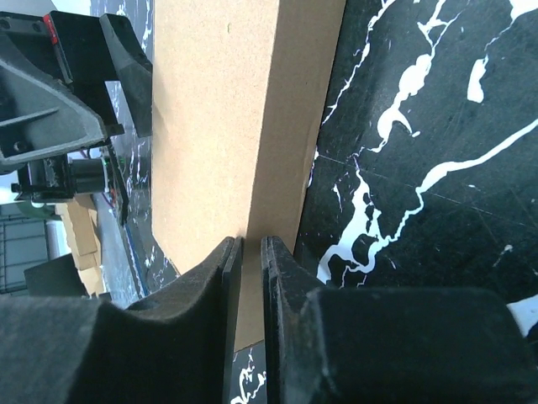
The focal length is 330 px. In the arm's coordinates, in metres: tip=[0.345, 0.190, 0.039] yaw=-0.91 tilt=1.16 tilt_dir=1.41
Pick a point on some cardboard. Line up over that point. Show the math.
Cardboard: at (241, 67)
Going straight down, the gripper lands at: (251, 242)
Gap right in the image ≈ 0.004 m
Gap up in the image ≈ 0.073 m
Image right, in the arm's axes = (cos(yaw), sin(yaw)) = (cos(-0.91), sin(-0.91)) = (0.614, -0.790)
Image up, in the arm's axes = (-sin(yaw), cos(yaw)) = (0.790, 0.614)
Move = gap right × image right + gap up × image up = 0.004 × (0.614, -0.790) + 0.073 × (0.790, 0.614) = (0.060, 0.042) m
Target = tip + move = (0.345, 0.190) + (0.060, 0.042) = (0.405, 0.232) m
Distance to move = √(0.060² + 0.042²) = 0.073 m
Already lined up (within 0.02 m)? 0.073 ≥ 0.02, so no
